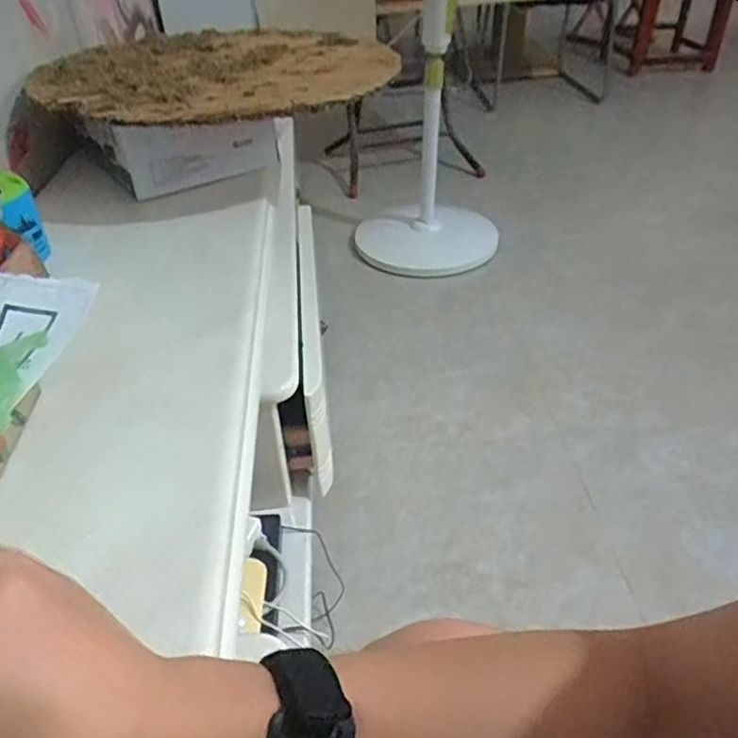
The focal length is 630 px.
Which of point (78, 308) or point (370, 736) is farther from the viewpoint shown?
point (78, 308)

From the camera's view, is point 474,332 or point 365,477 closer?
point 365,477

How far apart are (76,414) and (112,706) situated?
337 mm

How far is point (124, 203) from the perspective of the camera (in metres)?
0.888

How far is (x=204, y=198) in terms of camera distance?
930mm

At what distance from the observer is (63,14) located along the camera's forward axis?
112.1 centimetres

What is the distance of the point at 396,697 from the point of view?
0.890 feet

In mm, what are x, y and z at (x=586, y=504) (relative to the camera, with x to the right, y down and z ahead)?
(371, 231, 1075)

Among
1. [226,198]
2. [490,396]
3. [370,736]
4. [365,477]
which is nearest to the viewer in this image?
[370,736]

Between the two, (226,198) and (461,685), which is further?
(226,198)

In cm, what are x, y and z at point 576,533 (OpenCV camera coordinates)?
(33.3, 26.5, 101.5)

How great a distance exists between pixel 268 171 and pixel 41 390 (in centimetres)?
56.3

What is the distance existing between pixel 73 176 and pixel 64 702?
3.228 ft

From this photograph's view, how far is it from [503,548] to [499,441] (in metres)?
0.262

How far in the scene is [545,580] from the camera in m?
0.945

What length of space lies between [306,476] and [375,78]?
0.571 m

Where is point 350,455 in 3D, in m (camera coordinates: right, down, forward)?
(-0.034, 0.158, 1.153)

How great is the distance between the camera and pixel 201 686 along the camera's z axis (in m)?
0.252

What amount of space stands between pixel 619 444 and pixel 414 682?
3.289ft

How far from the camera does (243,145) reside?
936 millimetres

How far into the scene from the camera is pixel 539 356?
1.468 m

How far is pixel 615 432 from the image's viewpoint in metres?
1.197

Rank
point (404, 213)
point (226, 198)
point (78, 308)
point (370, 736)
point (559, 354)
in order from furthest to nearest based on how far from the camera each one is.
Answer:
point (404, 213) → point (559, 354) → point (226, 198) → point (78, 308) → point (370, 736)
